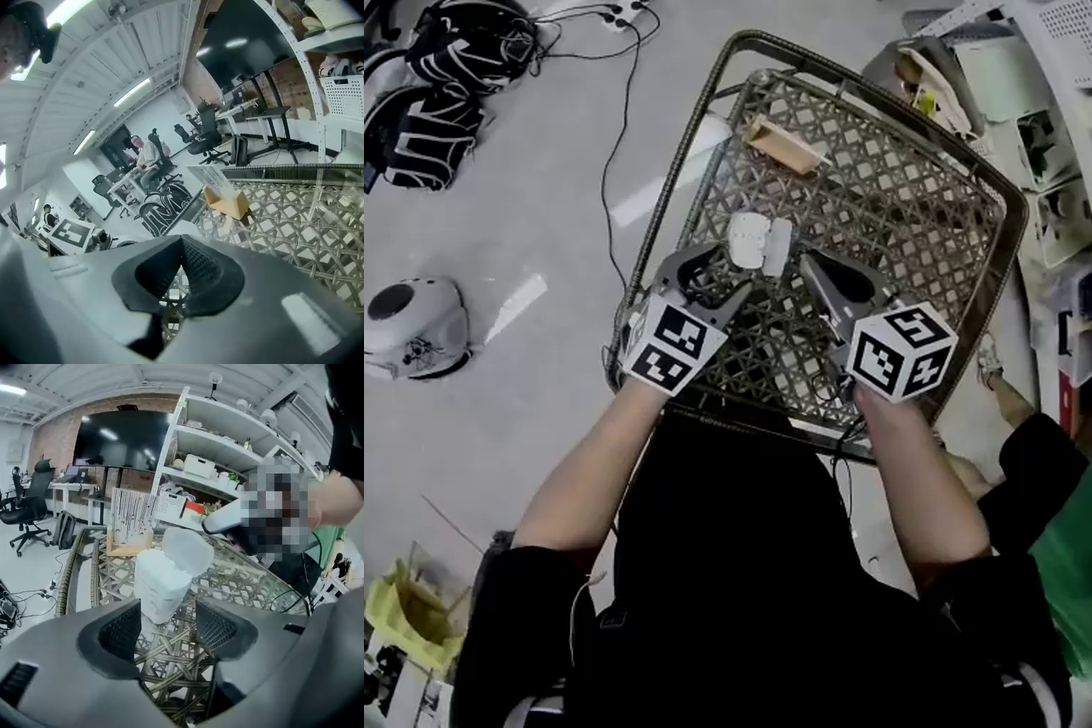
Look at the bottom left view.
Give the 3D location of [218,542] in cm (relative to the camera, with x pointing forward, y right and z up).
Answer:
(57.2, 20.0, 1.7)

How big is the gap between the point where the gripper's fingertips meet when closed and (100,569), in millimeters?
183

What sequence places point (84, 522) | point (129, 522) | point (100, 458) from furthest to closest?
point (84, 522) → point (100, 458) → point (129, 522)

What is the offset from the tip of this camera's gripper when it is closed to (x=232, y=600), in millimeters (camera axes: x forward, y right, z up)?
(120, 125, -76)

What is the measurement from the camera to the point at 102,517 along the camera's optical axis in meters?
1.29

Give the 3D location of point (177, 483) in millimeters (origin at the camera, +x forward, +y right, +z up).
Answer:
(1278, -41, 812)

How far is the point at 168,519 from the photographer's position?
3.263ft

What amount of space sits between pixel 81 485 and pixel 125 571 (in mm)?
1702

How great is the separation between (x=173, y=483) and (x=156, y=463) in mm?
294

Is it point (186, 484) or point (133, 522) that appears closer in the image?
point (133, 522)

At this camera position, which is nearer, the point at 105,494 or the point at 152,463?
the point at 152,463

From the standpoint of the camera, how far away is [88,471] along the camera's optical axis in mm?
1199

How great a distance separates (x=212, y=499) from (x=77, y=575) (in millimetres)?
1648

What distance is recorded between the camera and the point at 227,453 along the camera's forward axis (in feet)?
2.87

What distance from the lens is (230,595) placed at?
0.24 metres

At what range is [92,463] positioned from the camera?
2.718 feet

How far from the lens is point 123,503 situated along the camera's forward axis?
0.583 ft

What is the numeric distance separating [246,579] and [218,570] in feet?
0.36

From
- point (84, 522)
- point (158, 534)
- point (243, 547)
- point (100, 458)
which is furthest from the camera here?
point (84, 522)

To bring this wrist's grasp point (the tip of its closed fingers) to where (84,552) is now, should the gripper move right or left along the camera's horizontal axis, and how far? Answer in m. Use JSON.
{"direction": "left", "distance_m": 0.230}

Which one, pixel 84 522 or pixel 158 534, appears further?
pixel 84 522

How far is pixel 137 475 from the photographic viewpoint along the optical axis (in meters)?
1.36

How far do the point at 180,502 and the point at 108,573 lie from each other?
0.91m

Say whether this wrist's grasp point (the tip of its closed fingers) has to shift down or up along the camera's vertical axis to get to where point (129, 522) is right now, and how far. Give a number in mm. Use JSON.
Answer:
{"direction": "up", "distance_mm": 105}

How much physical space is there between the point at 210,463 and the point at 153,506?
879 mm

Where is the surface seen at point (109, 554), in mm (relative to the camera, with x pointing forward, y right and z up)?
(211, -165, -19)

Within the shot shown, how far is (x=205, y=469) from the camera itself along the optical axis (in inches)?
31.30
